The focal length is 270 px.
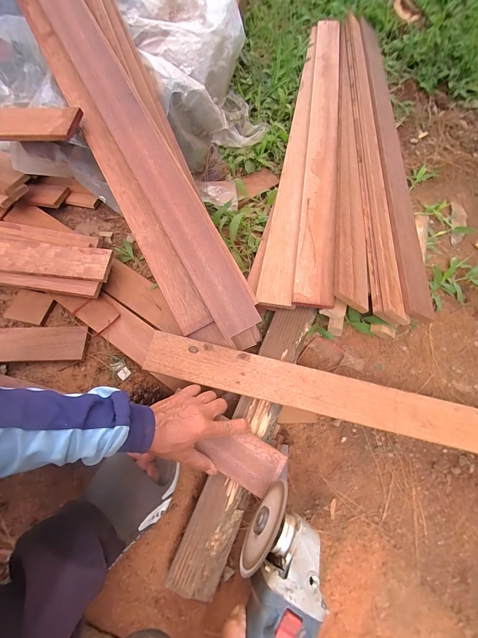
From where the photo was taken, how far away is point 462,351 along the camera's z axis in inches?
19.08

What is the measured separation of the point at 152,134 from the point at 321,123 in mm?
389

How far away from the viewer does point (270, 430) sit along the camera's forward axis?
16.28 inches

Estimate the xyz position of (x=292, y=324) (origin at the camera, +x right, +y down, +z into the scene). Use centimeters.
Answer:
(9.2, 0.9, 46.2)

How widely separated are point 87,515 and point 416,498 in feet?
1.55

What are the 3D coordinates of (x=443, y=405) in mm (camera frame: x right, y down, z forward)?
(316, 133, 417)

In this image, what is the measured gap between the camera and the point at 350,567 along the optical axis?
39.2cm

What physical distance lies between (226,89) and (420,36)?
0.62 metres

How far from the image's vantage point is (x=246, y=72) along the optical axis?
0.71m

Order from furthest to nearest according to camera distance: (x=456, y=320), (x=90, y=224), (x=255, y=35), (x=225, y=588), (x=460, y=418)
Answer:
(x=255, y=35) > (x=90, y=224) > (x=456, y=320) > (x=460, y=418) > (x=225, y=588)

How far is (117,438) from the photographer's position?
29.8 centimetres

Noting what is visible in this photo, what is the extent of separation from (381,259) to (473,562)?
0.47 m

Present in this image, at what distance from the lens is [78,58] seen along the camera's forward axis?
19.72 inches

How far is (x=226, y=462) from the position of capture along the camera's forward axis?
1.255 ft

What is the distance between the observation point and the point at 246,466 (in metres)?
0.38

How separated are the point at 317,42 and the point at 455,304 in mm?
812

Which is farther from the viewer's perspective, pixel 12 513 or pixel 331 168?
pixel 331 168

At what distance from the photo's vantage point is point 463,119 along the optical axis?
702 mm

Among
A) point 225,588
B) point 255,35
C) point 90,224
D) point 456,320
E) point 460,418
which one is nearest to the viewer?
point 225,588

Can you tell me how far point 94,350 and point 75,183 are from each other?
0.39 meters

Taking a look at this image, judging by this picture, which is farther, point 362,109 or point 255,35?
point 255,35

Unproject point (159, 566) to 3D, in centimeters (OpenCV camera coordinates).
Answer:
(-11.2, 34.7, 38.0)

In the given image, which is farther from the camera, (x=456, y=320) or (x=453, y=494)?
(x=456, y=320)
